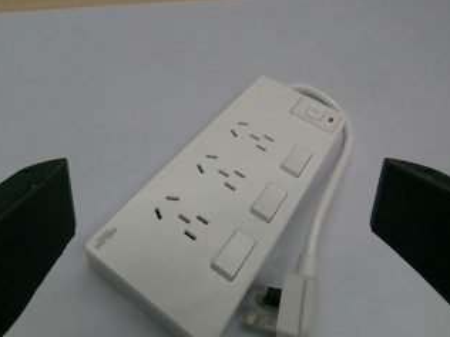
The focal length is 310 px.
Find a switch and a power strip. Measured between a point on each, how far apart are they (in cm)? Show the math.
Switch: pixel (229, 259), depth ≈ 17.1 cm
Power strip: pixel (180, 249), depth ≈ 17.4 cm
Gap across the image ≈ 2.8 cm
Depth gap = 17.4 − 17.1 = 0.3 cm
Total distance = √(gap across the image² + depth gap²) = √(2.8² + 0.3²) = 2.8 cm
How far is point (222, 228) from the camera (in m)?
0.18
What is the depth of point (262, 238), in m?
0.18
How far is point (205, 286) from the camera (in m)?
0.16
